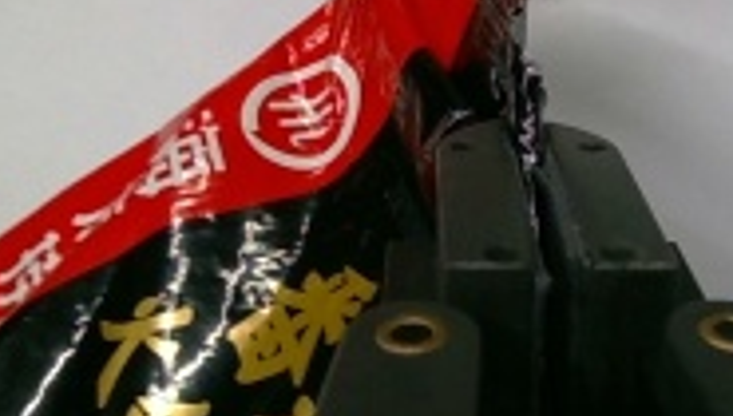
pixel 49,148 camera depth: 10.6 in
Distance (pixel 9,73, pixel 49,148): 2.0 in
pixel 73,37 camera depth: 11.8 in
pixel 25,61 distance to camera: 11.9 in
